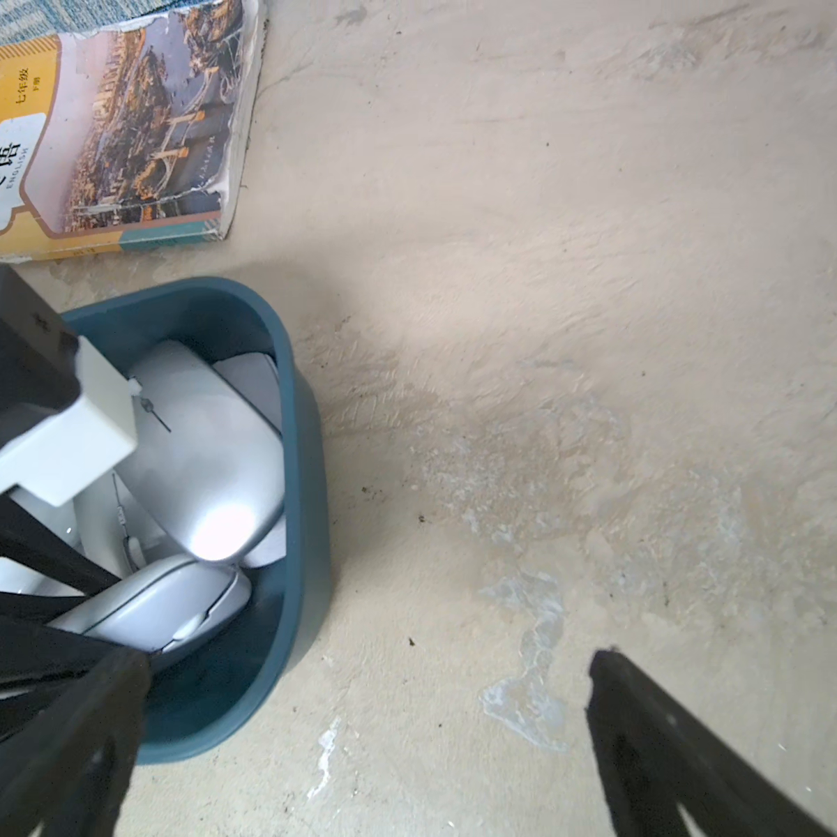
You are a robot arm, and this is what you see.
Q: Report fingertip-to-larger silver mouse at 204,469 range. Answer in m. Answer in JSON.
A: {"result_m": 0.132}
